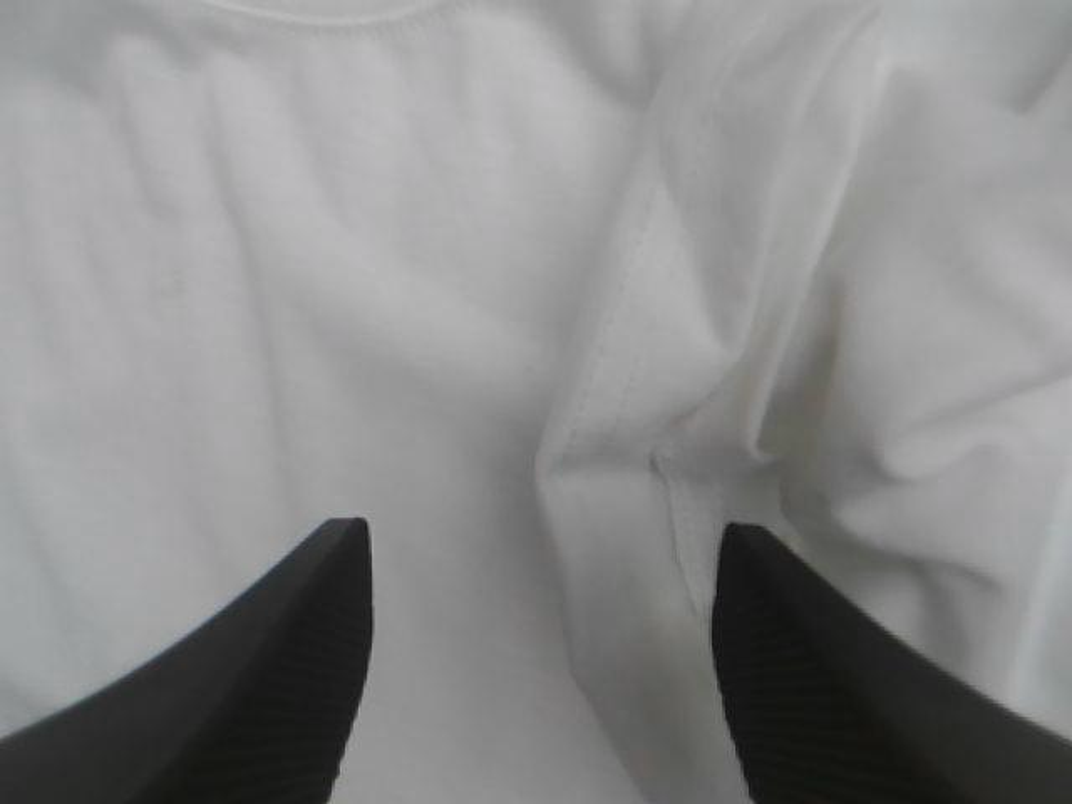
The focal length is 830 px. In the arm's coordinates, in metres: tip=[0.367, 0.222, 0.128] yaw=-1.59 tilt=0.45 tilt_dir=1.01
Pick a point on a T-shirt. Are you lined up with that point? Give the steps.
T-shirt: pixel (553, 288)
Going straight down, the gripper lands at: (611, 513)
Gap right in the image: about -0.013 m
Gap up in the image: about 0.042 m
Image right, in the arm's axes = (cos(yaw), sin(yaw)) = (cos(-1.59), sin(-1.59)) = (-0.019, -1.000)
Image up, in the arm's axes = (-sin(yaw), cos(yaw)) = (1.000, -0.019)
Move = gap right * image right + gap up * image up = -0.013 * (-0.019, -1.000) + 0.042 * (1.000, -0.019) = (0.042, 0.012) m
New position = tip + move = (0.367, 0.222) + (0.042, 0.012) = (0.409, 0.234) m
Length of the move = sqrt(0.042^2 + 0.012^2) = 0.044 m
Lined up (within 0.02 m)? 0.044 >= 0.02, so no
